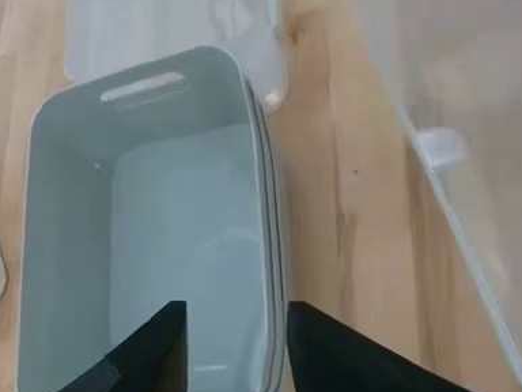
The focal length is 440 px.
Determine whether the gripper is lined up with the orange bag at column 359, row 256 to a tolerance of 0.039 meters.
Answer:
not in view
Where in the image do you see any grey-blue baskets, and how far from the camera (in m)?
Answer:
column 154, row 241, 0.33 meters
